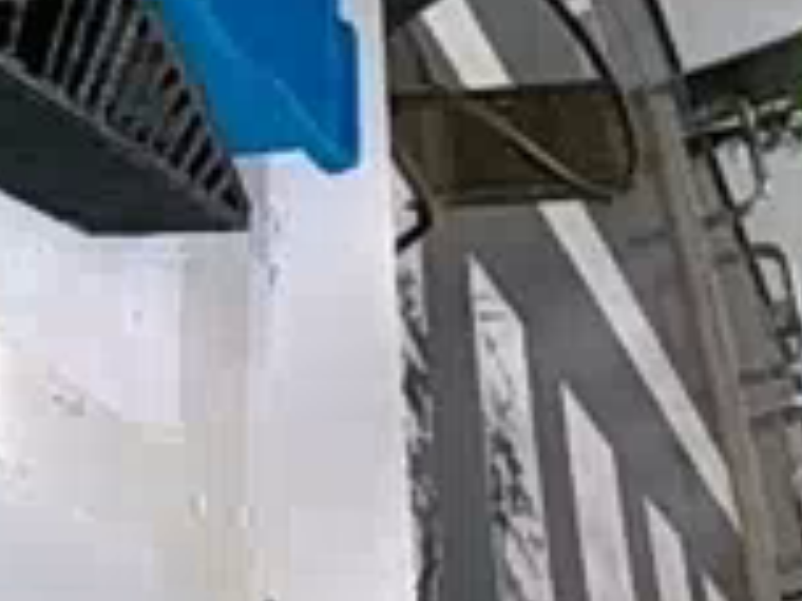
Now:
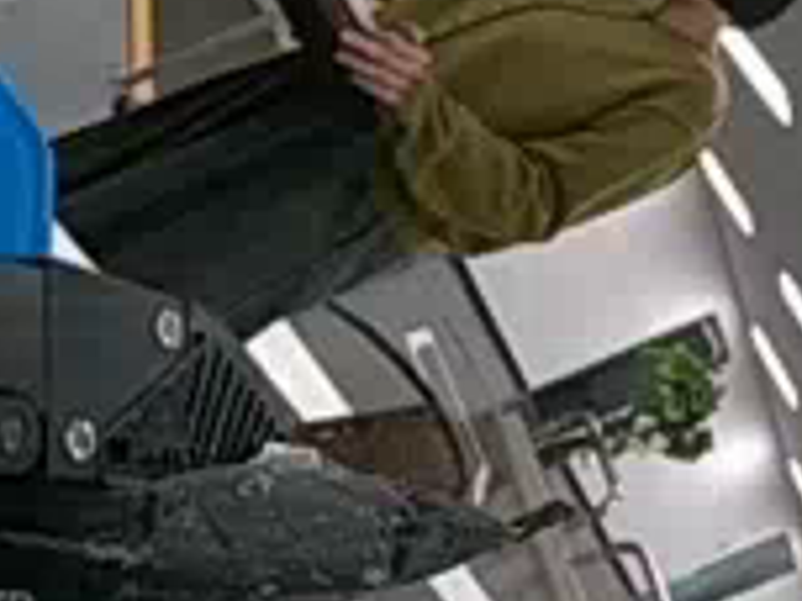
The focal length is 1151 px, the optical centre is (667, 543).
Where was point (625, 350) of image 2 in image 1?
[790, 35]
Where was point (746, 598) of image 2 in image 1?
out of view
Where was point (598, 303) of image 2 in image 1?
out of view
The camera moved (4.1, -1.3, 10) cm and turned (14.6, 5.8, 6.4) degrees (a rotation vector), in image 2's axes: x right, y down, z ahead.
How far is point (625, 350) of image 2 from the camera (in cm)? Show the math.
In image 1: (790, 35)
Lens distortion: small
Without the rotation = (790, 35) rotated by (-14.6, -5.8, -6.4) degrees = (631, 354)
Shift in x = 631 - 625 = 6 px, too small to triangulate
Depth ≈ 767.6 cm
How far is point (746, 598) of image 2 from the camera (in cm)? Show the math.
In image 1: out of view, so can't triangulate
Depth ≈ 801.1 cm
